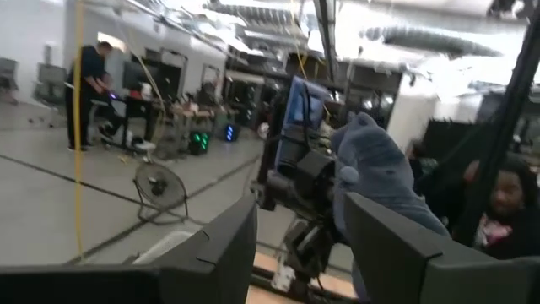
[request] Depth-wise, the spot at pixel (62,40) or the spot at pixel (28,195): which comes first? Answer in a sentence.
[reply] That's the spot at pixel (28,195).
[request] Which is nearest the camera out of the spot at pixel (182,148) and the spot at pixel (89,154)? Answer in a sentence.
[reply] The closer one is the spot at pixel (89,154).
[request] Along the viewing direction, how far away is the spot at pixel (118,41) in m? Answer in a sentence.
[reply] I'd say 5.18 m.
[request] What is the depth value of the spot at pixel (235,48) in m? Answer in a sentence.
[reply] That's 5.63 m.
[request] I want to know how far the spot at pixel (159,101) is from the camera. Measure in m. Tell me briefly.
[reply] About 4.98 m.
